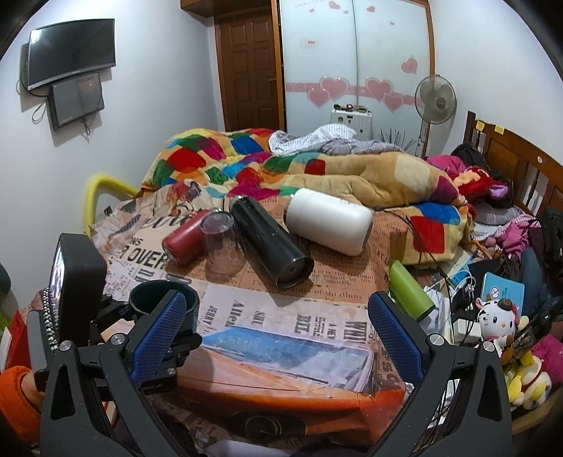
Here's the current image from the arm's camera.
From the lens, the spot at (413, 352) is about 6.2 cm away.
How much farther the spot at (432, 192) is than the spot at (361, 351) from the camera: 33.5 cm.
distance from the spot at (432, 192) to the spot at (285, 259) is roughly 59.7 cm
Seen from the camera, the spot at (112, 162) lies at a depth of 118.9 cm.
